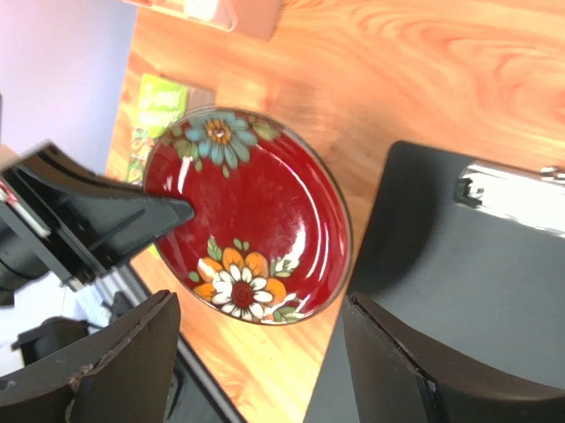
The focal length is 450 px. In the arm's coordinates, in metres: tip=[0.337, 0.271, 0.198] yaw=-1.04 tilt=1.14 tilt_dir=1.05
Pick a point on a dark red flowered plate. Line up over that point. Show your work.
Dark red flowered plate: pixel (257, 254)
Spot straight below the gripper: (479, 279)
Offset right in the image ≈ -0.123 m
Offset up in the image ≈ 0.017 m
Image right, in the arm's axes = (cos(yaw), sin(yaw)) = (cos(-1.04), sin(-1.04)) = (0.506, -0.862)
Image up, in the arm's axes = (-sin(yaw), cos(yaw)) = (0.862, 0.506)
Move = offset right × image right + offset up × image up = -0.123 × (0.506, -0.862) + 0.017 × (0.862, 0.506) = (-0.048, 0.115) m
Target = tip + move = (0.337, 0.271) + (-0.048, 0.115) = (0.289, 0.386) m
Length of the move = √((-0.048)² + 0.115²) = 0.125 m
Lined up before moving (within 0.02 m)? 0.125 ≥ 0.02, so no
